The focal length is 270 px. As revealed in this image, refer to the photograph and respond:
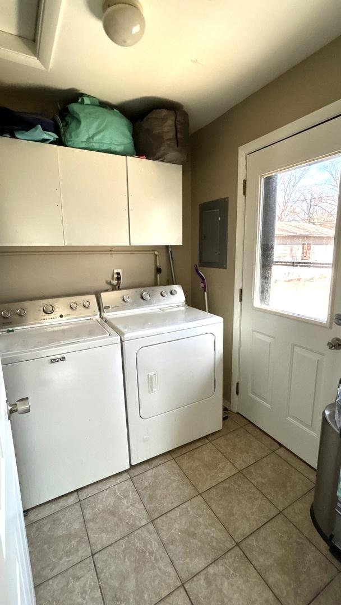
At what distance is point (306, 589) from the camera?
1.14 m

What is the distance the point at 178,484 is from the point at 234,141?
233cm

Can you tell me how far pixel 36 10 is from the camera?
3.95 feet

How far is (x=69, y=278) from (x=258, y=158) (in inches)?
62.2

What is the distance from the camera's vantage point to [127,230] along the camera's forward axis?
192 cm

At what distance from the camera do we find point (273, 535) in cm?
134

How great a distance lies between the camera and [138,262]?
234 centimetres

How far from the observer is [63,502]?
1.56 m

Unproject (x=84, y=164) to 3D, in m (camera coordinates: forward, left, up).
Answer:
(1.71, 0.54, 0.87)

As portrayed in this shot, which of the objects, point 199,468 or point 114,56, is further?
point 199,468

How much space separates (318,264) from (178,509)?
1.57 meters

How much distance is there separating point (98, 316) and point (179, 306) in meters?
0.66

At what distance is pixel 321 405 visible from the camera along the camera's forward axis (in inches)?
63.2

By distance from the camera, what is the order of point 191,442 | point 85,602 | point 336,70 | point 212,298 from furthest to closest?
point 212,298 → point 191,442 → point 336,70 → point 85,602

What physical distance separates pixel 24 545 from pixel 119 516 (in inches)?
26.4

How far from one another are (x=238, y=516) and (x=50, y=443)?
42.5 inches

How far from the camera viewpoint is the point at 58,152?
64.4 inches

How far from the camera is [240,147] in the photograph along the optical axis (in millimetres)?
1900

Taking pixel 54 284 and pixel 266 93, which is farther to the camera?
pixel 54 284

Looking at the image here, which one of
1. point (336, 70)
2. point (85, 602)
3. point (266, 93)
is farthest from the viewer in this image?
point (266, 93)

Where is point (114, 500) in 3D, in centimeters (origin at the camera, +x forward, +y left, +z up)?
(156, 32, -114)

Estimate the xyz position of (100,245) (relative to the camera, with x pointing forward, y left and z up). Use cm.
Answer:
(185, 47, 39)

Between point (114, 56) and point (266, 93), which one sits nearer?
point (114, 56)
